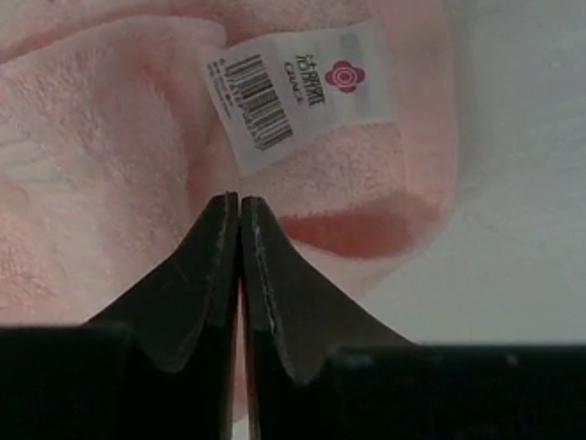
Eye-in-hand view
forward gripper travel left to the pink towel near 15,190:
3.2cm.
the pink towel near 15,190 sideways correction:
6.5cm to the left.
